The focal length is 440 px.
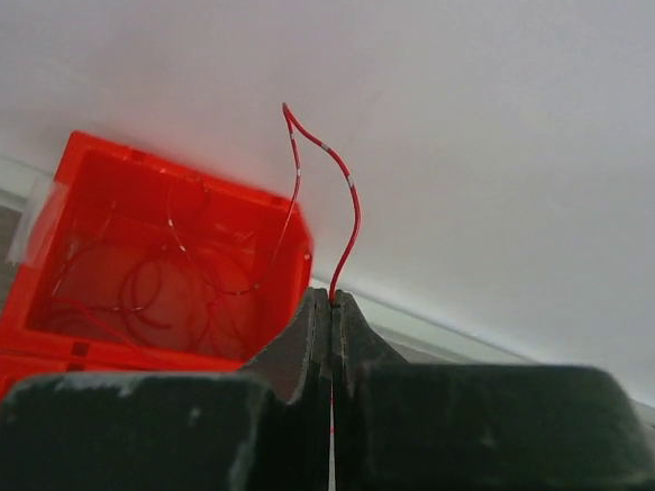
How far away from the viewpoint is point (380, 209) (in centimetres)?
29.5

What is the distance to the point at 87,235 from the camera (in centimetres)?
30.0

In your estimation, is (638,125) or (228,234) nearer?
(638,125)

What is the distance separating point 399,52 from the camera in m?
0.185

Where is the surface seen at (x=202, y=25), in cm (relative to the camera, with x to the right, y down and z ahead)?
(-5.3, -9.4, 19.0)

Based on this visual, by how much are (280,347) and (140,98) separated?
0.642 feet

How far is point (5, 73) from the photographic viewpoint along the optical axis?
0.237 metres

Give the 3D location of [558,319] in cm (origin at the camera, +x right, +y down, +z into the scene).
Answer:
(21.3, 6.8, 39.8)

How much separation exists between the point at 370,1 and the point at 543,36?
68 mm

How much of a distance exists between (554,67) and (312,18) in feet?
0.330

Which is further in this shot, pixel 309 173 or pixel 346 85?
pixel 309 173

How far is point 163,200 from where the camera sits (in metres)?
0.295

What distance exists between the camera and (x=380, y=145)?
0.784 ft

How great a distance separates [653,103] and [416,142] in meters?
0.105

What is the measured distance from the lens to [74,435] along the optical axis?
0.032 meters

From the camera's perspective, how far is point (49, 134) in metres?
0.278

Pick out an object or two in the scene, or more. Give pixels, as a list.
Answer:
- thin red cable (357, 210)

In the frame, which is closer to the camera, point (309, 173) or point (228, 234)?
point (309, 173)
